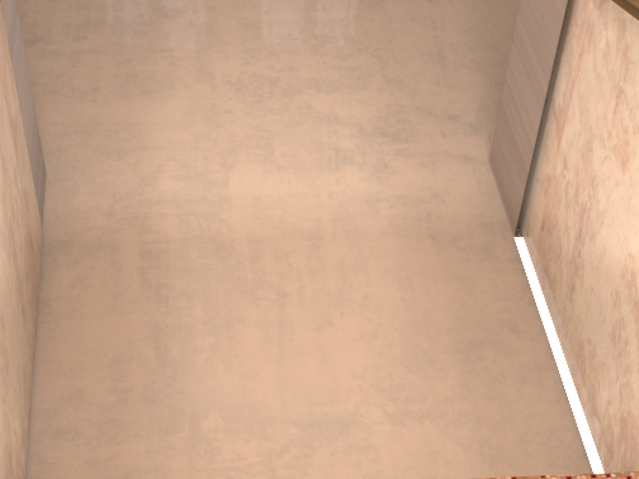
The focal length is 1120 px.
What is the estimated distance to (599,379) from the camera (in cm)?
777

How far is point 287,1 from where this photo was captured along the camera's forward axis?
489 inches

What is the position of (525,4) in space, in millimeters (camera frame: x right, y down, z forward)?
(1616, -1800, 9284)

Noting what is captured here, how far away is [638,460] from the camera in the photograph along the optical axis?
7039 mm

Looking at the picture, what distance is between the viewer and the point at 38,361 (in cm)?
823

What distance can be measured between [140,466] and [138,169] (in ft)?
11.0

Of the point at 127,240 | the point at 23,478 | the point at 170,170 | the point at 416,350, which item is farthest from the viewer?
the point at 170,170

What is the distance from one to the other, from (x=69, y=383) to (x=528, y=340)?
3484 mm

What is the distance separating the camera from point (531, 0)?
9.11 metres

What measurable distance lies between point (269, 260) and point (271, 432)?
185 cm

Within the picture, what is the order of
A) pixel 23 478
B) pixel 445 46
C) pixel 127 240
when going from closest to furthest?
1. pixel 23 478
2. pixel 127 240
3. pixel 445 46

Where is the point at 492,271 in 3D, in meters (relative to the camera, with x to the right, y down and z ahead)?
(1.41, 0.26, 9.24)

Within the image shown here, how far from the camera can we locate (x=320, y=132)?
1064cm

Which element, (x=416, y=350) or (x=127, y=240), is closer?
(x=416, y=350)

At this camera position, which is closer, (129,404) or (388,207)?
(129,404)

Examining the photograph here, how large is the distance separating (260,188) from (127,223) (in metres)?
1.22

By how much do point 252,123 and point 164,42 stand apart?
1.62 meters

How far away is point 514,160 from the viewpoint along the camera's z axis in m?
9.59

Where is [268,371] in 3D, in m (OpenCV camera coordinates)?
(-0.38, 0.97, 8.25)

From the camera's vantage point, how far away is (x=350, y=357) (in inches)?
331

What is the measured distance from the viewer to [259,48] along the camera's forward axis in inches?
460

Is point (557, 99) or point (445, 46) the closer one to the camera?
point (557, 99)

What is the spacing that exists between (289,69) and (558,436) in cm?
507
